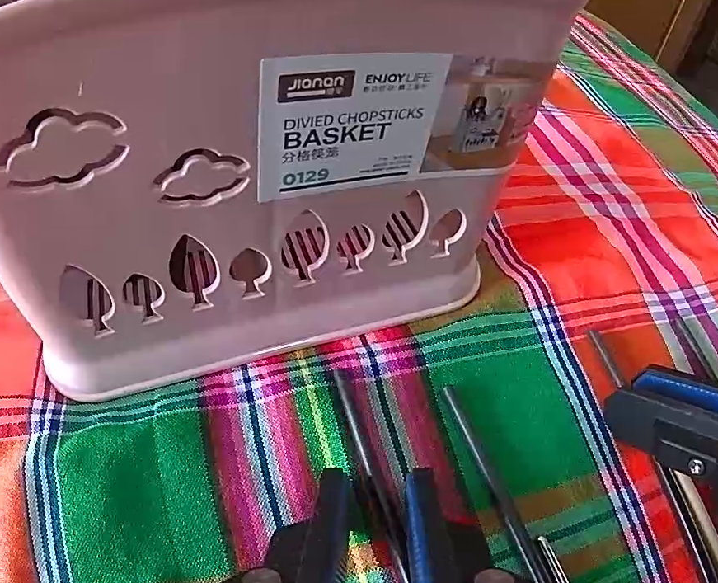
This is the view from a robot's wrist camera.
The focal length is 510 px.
How much farther into the scene does pixel (76, 355) lie than pixel (34, 4)? Use cm. Answer: about 6.8 cm
What's the z-distance of the dark chopstick at (358, 436) from the camera? Use cm. Answer: about 13.1 cm
How far off is pixel (176, 373) from whoever took this picture? Use cm. Answer: about 13.6 cm
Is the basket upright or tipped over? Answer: Standing upright
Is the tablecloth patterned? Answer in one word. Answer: Yes
How much distance separates the camera from the pink basket at (222, 148)? Use cm. Answer: about 9.3 cm
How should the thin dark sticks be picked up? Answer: Grip one gently around its middle and lift it straight up so it doesn't roll or slip.
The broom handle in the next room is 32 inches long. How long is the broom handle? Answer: The broom handle is 32 inches long.
